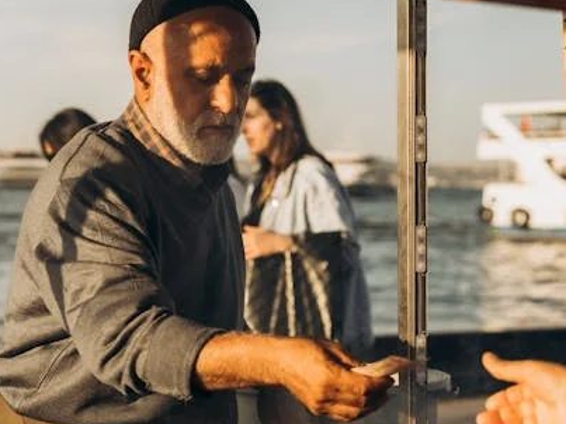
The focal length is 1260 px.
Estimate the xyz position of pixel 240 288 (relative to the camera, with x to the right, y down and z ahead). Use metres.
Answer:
(-0.09, 0.17, 2.78)

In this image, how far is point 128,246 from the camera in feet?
7.67

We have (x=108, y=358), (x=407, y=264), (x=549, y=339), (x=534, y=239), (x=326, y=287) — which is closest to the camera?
(x=108, y=358)

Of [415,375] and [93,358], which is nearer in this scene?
[93,358]

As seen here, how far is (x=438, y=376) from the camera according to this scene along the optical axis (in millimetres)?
2734

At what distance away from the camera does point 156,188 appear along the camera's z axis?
2.51m

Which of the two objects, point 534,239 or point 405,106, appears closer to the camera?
point 405,106

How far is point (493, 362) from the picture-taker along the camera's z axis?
2.05 m

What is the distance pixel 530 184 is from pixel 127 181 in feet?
227

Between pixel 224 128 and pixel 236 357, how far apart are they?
0.60 m

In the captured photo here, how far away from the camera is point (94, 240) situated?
2341 mm

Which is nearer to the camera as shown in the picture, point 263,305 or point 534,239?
point 263,305

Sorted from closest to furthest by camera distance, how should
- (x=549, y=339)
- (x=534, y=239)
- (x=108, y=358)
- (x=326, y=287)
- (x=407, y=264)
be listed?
1. (x=108, y=358)
2. (x=407, y=264)
3. (x=326, y=287)
4. (x=549, y=339)
5. (x=534, y=239)

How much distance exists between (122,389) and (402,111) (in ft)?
2.80

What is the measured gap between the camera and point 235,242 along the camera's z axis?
9.15 ft

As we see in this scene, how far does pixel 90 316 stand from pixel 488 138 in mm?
69648

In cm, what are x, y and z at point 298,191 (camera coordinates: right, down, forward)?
(7, -9, 568)

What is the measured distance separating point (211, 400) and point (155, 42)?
74 cm

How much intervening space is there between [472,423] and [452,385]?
20.2ft

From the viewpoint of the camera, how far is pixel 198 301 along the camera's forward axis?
2.61 metres

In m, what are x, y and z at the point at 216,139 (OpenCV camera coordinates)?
(-0.13, -0.15, 2.53)

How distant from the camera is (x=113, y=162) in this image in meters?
2.47

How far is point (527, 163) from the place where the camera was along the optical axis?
68280 millimetres
